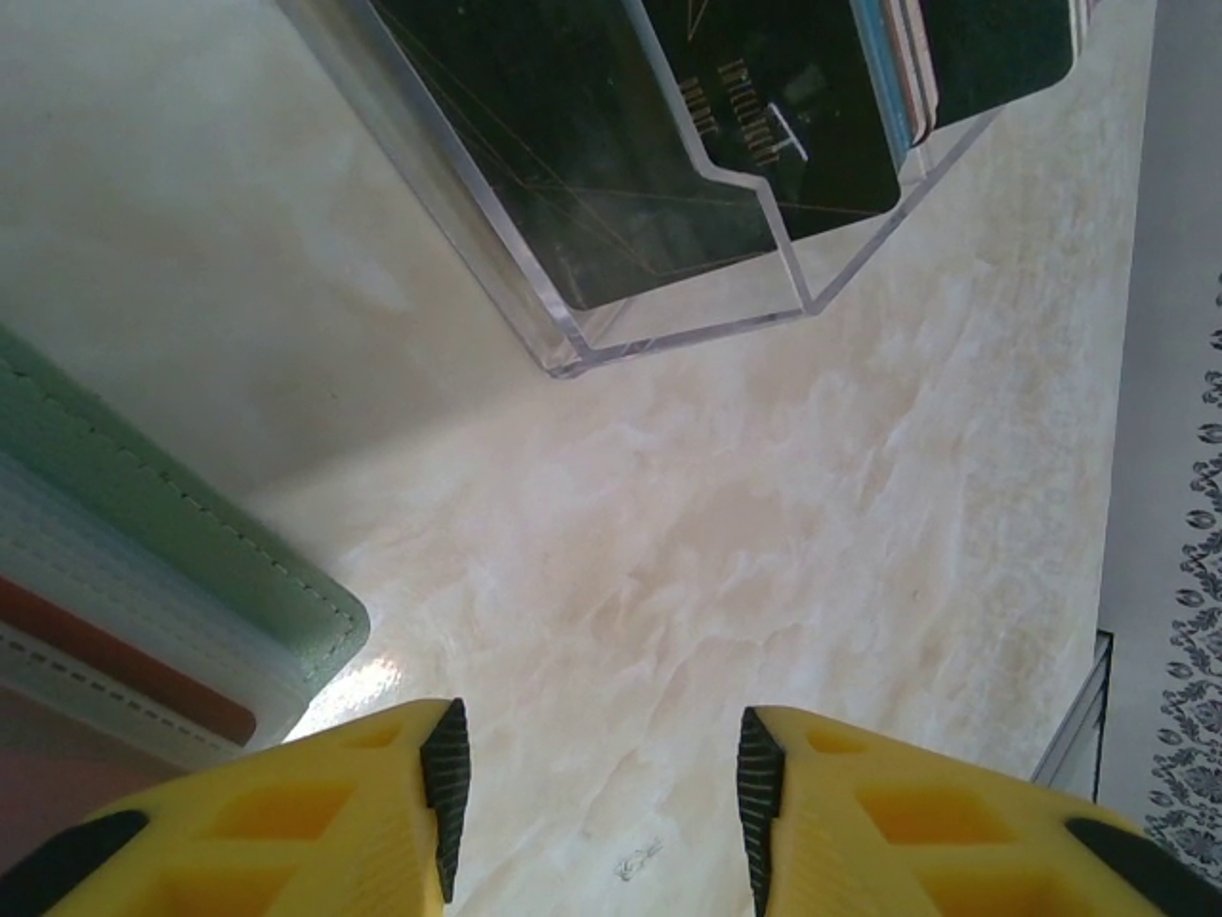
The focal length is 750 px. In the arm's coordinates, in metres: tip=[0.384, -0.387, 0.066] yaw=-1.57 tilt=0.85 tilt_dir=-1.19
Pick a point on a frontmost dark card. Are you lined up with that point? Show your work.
Frontmost dark card: at (545, 86)
Where the gripper would land if it went straight down: (404, 637)
Offset right in the picture ≈ 0.007 m
Offset up in the picture ≈ 0.082 m
Picture right, in the arm's axes = (cos(yaw), sin(yaw)) = (cos(-1.57), sin(-1.57)) = (0.001, -1.000)
Picture up, in the arm's axes = (-sin(yaw), cos(yaw)) = (1.000, 0.001)
Move = offset right * picture right + offset up * picture up = 0.007 * (0.001, -1.000) + 0.082 * (1.000, 0.001) = (0.082, -0.007) m
New position = tip + move = (0.384, -0.387) + (0.082, -0.007) = (0.466, -0.394) m
Length of the move = sqrt(0.082^2 + (-0.007)^2) = 0.082 m
Lined up (within 0.02 m)? 0.082 >= 0.02, so no
